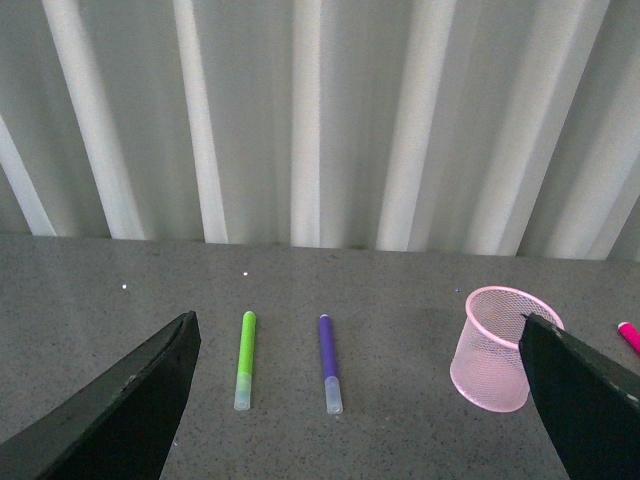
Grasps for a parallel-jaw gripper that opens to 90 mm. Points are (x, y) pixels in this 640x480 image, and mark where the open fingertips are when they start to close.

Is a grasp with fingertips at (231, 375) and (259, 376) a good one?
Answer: Yes

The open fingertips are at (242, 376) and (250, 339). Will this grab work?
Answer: No

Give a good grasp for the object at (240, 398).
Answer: [[230, 356], [263, 355]]

